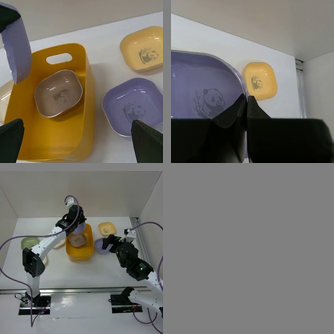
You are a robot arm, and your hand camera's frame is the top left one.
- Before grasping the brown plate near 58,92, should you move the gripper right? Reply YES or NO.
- NO
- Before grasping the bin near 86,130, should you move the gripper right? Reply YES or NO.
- YES
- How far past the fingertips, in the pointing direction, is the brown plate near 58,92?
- Roughly 0.313m.
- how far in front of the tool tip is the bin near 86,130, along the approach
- It's 0.132m.
